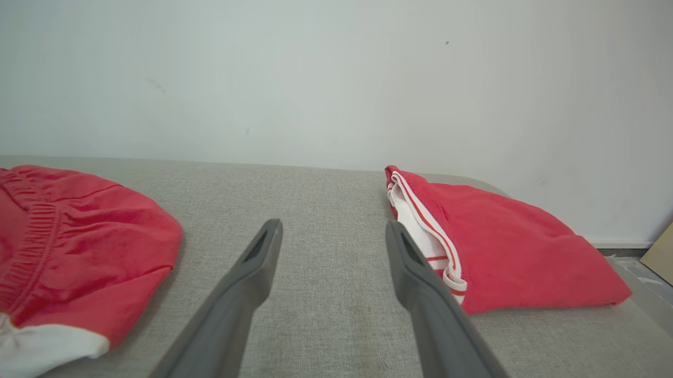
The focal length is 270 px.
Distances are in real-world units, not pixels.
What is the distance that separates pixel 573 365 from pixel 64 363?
1.044 feet

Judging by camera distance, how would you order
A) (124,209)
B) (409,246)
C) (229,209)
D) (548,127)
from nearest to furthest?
(409,246) → (124,209) → (229,209) → (548,127)

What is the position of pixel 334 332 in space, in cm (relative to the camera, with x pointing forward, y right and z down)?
(16.6, -0.2, 9.4)

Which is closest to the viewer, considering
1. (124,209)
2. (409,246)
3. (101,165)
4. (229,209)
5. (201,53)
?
(409,246)

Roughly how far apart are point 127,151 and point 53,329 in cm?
54.4

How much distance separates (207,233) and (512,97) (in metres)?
0.63

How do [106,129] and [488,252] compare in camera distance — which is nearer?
[488,252]

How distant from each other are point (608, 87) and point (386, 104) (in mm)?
492

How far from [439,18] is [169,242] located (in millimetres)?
552

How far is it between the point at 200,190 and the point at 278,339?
0.686 ft

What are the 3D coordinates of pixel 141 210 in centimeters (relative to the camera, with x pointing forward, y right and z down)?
(20.0, -15.1, 1.6)

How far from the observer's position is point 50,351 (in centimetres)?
12.2

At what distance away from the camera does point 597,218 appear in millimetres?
739

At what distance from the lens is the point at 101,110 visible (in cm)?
51.8

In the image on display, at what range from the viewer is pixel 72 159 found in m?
0.37

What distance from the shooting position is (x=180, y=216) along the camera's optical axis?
0.830ft

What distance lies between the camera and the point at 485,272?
19.7cm

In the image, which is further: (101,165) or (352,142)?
(352,142)

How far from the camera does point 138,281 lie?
16.0cm

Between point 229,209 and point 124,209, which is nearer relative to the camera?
point 124,209

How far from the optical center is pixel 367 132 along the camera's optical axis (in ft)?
1.89

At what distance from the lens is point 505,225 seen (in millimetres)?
250

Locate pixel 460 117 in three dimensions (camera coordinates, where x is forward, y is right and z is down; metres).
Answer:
(0.574, 0.261, -0.152)
